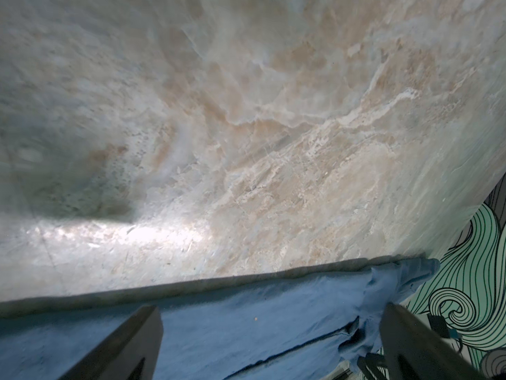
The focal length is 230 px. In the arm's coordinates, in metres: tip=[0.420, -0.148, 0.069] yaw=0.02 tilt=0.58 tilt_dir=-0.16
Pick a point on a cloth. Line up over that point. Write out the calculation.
Cloth: pixel (318, 313)
Where the gripper would land: (215, 225)
Error right in the image ≈ 0.101 m
Error up in the image ≈ -0.173 m
Image right, in the arm's axes = (cos(yaw), sin(yaw)) = (cos(0.02), sin(0.02)) = (1.000, 0.020)
Image up, in the arm's axes = (-sin(yaw), cos(yaw)) = (-0.020, 1.000)
Move = error right × image right + error up × image up = 0.101 × (1.000, 0.020) + (-0.173) × (-0.020, 1.000) = (0.104, -0.171) m
Target = tip + move = (0.420, -0.148) + (0.104, -0.171) = (0.524, -0.319) m
Distance to move = √(0.104² + (-0.171)²) = 0.200 m
Lined up to begin with (within 0.02 m)? 0.200 ≥ 0.02, so no
